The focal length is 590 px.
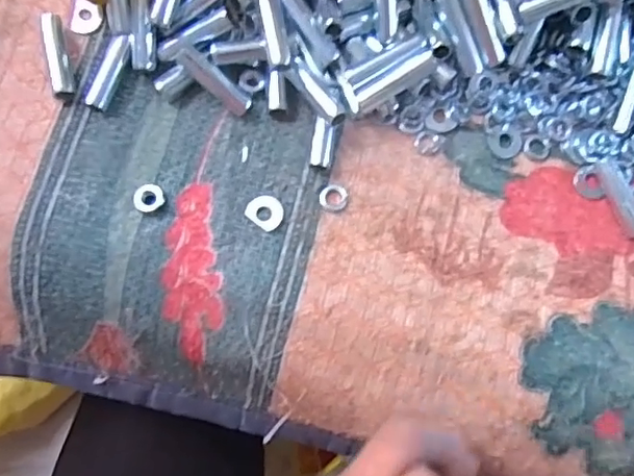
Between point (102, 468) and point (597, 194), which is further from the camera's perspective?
point (102, 468)

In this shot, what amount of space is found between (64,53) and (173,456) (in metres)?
0.315

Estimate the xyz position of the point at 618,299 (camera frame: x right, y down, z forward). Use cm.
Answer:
(15.2, 3.1, 29.8)

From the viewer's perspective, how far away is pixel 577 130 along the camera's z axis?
312mm

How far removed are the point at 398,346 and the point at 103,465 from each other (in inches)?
10.13

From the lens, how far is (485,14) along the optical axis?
29.1 centimetres

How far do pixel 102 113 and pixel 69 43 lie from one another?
0.041 meters

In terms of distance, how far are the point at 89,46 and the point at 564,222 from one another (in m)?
0.264

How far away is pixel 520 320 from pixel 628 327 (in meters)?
0.055

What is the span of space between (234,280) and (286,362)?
0.049 metres

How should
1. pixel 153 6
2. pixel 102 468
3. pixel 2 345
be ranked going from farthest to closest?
pixel 102 468, pixel 2 345, pixel 153 6

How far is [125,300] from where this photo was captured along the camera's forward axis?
0.955ft

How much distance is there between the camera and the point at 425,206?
30.3cm

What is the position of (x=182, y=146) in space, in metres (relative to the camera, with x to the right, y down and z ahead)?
(-0.069, -0.047, 0.299)

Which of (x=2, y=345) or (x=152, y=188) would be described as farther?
(x=2, y=345)

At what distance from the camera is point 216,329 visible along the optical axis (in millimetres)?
292

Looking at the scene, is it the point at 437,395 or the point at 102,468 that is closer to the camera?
the point at 437,395

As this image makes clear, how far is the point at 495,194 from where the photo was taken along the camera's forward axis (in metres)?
0.309

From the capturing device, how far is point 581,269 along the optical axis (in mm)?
301

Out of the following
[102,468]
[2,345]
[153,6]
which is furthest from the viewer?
[102,468]

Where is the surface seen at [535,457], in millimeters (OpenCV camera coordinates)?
(109, 109, 298)

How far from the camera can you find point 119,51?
295 mm

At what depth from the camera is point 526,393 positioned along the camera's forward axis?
0.288 m
